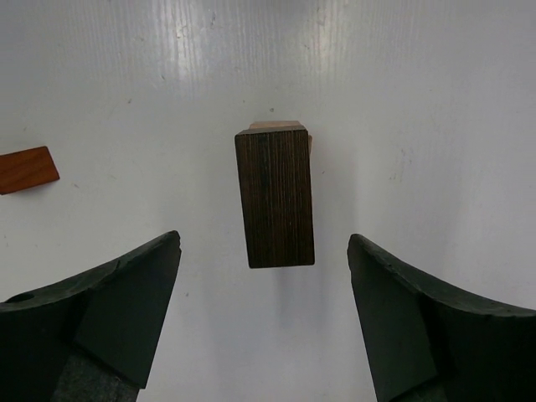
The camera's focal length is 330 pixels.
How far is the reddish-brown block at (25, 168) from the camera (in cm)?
26.1
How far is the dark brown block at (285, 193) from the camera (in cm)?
14.1
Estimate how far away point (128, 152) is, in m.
0.270
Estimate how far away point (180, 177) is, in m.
0.275
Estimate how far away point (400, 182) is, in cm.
27.1
